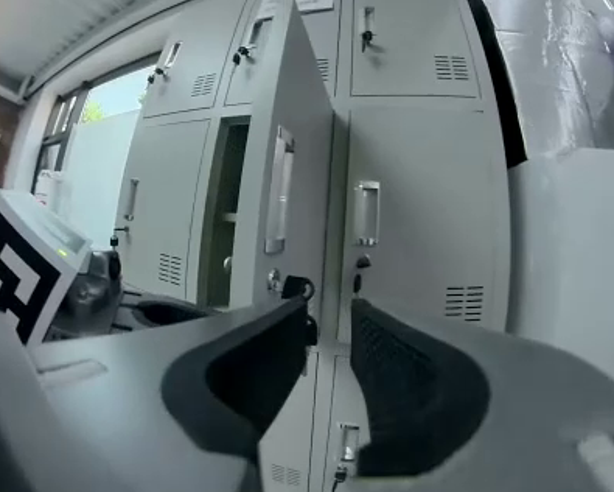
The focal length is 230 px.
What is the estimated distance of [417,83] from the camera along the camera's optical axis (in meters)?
0.342

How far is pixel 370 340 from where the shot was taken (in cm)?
10.6

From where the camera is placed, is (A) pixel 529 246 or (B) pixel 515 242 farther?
(B) pixel 515 242

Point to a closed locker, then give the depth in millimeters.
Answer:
(420,182), 355 millimeters

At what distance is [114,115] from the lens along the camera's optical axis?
5.567ft

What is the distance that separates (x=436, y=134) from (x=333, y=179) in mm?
203

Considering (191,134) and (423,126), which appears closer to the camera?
(423,126)

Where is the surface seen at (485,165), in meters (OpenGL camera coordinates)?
(0.309, 0.124, -0.322)

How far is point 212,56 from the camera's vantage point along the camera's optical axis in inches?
18.49

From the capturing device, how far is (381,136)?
1.209 ft

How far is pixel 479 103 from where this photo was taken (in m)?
0.313

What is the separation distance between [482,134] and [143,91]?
2510 millimetres

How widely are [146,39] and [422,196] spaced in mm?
2488

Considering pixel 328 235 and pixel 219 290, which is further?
pixel 219 290

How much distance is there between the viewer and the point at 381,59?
1.170ft

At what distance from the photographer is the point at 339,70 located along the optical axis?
1.252 feet

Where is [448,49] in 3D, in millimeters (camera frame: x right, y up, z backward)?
(290, 388, -316)

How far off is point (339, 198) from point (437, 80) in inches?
11.99
